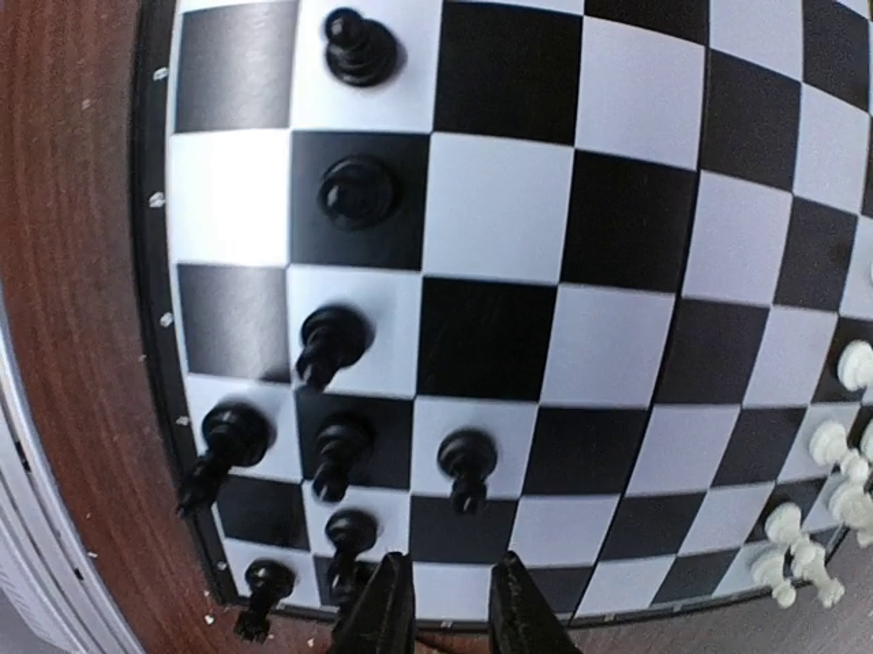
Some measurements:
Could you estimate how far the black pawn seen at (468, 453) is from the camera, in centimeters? 11.5 centimeters
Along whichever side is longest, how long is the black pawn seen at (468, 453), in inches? 0.8 inches
